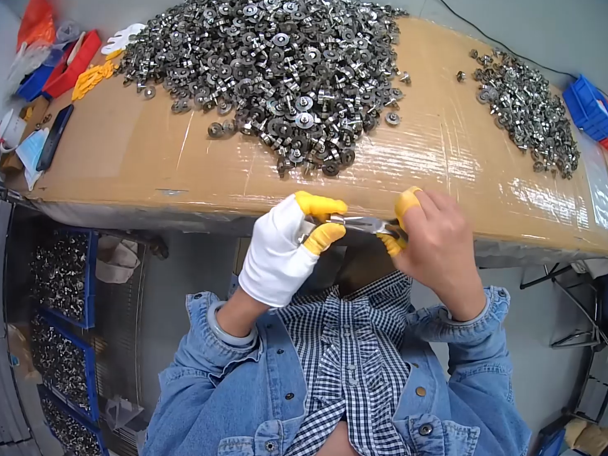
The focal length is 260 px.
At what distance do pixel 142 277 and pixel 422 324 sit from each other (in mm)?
963

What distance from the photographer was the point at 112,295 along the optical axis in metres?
0.821

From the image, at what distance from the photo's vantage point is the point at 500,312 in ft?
0.793

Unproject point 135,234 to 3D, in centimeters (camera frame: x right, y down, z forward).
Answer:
(-69.5, 2.4, 89.1)

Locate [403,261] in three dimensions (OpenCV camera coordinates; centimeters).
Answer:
(10.1, 3.4, 24.4)

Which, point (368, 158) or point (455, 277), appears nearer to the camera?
point (455, 277)

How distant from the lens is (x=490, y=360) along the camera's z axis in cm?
25.1

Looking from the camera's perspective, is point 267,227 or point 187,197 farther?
point 187,197

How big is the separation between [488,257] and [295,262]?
13.57 inches

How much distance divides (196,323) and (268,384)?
0.435 feet

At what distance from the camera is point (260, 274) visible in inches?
9.62

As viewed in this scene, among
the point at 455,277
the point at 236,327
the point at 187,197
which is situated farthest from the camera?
the point at 187,197

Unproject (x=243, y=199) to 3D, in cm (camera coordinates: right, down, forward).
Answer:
(-7.7, -3.6, 31.7)

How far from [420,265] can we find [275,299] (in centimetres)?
14.9

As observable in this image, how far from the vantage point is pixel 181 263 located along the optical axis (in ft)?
3.253

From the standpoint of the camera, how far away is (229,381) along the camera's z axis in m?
0.248

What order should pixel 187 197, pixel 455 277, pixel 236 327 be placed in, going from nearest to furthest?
pixel 455 277, pixel 236 327, pixel 187 197

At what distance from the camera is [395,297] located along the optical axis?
1.567ft

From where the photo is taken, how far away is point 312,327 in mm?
386

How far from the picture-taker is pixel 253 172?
319 mm

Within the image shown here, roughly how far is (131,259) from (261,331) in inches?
29.80

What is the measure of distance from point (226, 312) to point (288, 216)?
14.7 cm
